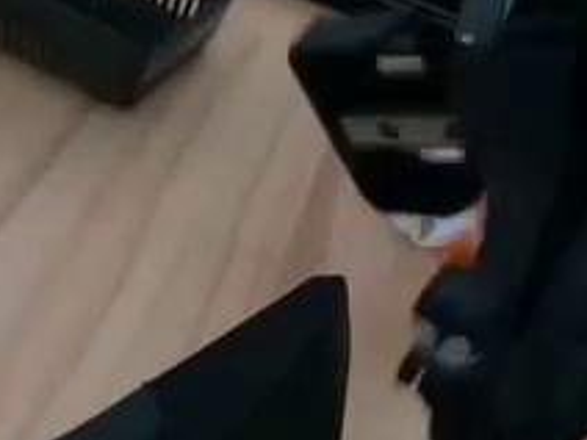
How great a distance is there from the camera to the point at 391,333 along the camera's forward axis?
0.421 m

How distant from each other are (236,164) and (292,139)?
0.129 feet

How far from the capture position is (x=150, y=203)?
1.455 ft

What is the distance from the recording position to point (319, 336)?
90mm

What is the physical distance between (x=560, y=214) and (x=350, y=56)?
0.083 metres

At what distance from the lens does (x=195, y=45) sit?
0.500 m

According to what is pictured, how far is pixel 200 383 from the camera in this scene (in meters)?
0.079

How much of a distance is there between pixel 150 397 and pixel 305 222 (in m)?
0.382

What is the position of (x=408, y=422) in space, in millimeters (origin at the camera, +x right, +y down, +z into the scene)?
(51, 87, 390)

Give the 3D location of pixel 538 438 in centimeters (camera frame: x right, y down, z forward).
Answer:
(3.7, 3.3, 13.3)

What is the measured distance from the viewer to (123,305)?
0.399 metres

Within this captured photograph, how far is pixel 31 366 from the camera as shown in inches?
14.57

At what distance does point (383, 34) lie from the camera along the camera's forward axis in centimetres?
20.7

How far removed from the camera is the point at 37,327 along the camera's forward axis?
383 millimetres

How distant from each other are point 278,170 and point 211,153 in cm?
3.5

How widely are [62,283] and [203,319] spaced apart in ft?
0.194

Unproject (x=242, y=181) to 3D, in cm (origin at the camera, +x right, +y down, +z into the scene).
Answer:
(-2.4, -2.0, 46.8)
